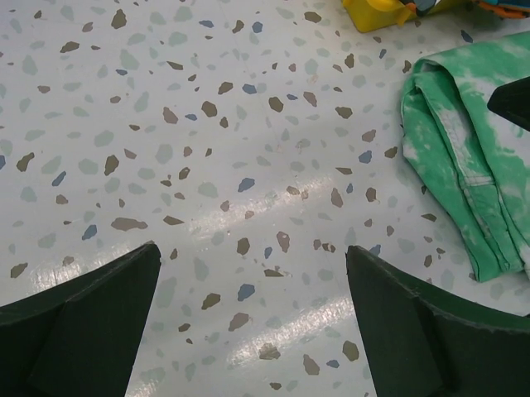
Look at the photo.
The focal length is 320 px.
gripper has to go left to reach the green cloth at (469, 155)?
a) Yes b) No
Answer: b)
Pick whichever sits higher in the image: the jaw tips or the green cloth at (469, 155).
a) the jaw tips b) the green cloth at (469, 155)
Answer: b)
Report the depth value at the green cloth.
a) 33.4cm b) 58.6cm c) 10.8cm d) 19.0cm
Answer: a)
